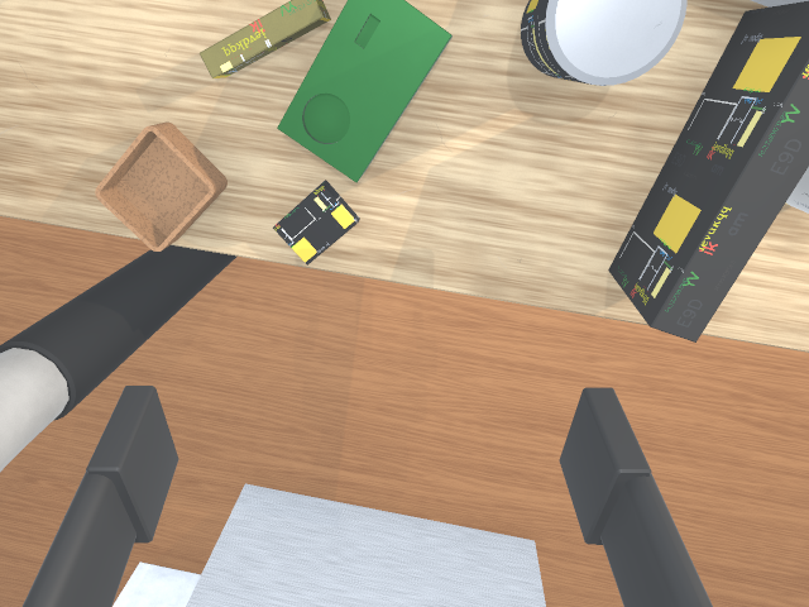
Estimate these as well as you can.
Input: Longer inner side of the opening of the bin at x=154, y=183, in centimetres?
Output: 7.3 centimetres
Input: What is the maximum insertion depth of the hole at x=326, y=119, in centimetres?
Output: 0.6 centimetres
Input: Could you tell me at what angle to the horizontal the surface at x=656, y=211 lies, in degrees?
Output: 90°
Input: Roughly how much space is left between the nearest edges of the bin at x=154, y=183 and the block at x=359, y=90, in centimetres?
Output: 7.2 centimetres
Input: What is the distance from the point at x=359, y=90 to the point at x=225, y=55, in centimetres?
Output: 10.0 centimetres
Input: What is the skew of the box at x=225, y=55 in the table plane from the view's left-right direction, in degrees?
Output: 24°
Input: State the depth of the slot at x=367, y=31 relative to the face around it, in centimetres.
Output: 0.4 centimetres
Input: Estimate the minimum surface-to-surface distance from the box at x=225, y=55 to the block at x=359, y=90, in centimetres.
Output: 1.1 centimetres
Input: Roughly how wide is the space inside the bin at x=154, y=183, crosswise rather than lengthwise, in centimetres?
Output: 6.1 centimetres
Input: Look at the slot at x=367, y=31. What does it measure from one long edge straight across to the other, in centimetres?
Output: 0.8 centimetres
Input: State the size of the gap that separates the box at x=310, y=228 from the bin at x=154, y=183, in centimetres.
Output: 5.0 centimetres
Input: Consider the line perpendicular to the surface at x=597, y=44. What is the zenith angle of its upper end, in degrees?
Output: 0°
